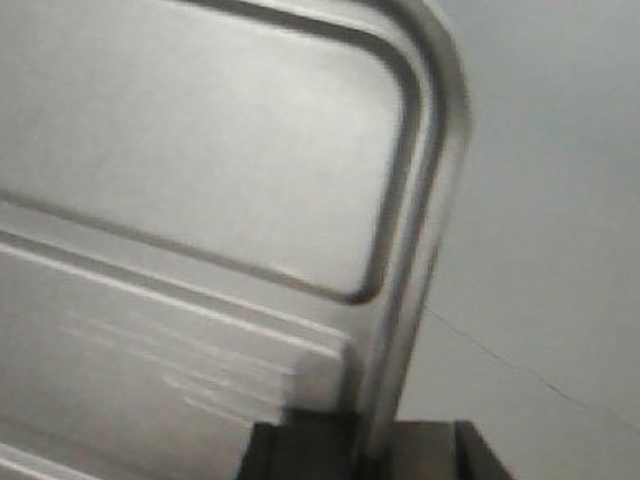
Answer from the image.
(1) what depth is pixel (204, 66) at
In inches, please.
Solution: 4.7
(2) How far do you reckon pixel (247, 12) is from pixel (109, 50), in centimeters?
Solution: 2.3
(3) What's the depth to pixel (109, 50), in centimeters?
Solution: 12.1
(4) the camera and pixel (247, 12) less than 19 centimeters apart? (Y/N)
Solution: Y
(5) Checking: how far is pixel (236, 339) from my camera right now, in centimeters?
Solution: 12.7
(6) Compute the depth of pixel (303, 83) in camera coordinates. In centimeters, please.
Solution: 11.3
